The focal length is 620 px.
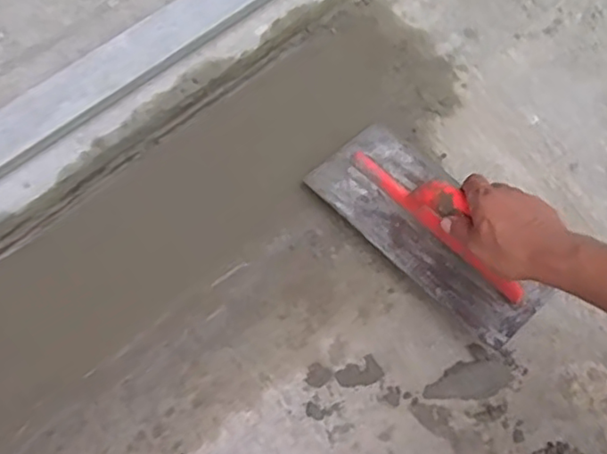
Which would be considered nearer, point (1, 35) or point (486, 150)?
point (1, 35)

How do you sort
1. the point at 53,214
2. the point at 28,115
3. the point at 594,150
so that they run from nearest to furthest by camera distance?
the point at 28,115, the point at 53,214, the point at 594,150

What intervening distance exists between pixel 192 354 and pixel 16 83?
34.2 centimetres

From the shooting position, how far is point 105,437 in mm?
599

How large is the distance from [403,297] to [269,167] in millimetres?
228

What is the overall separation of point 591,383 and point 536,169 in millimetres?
253

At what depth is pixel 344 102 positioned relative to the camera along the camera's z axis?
77.0 cm

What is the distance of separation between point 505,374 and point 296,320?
226mm

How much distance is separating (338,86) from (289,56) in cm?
8.4

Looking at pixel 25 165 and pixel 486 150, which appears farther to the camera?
pixel 486 150

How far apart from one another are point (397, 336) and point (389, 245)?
0.318 ft

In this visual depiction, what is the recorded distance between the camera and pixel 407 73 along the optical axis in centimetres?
79.0

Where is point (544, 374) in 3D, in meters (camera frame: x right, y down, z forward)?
(0.253, 0.154, 0.649)

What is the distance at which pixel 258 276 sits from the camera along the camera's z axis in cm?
67.3

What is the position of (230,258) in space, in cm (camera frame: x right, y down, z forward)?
(-8.0, 3.4, 67.9)

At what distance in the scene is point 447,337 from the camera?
65.8 centimetres

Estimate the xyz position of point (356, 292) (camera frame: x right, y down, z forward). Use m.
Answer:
(0.058, 0.071, 0.675)

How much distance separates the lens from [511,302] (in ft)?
2.054

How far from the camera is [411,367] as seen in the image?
0.645 metres

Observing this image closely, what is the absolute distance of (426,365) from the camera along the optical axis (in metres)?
0.647

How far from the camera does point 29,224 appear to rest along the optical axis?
67.3 centimetres

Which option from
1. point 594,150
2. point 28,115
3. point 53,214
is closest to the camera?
point 28,115

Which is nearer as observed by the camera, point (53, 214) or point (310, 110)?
point (53, 214)
